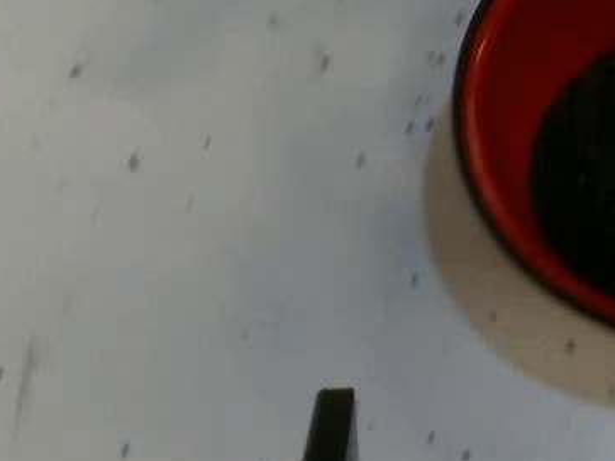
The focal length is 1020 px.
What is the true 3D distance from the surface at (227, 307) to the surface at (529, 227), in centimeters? Estimated: 11 centimeters.
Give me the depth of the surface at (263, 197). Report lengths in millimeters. It's about 385 millimeters away.
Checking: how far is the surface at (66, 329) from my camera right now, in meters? The camera is 0.38 meters from the surface at (66, 329).
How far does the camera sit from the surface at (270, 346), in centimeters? The surface at (270, 346) sits about 36 centimeters away.
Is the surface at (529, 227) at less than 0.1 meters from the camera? no
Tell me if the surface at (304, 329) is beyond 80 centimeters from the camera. no
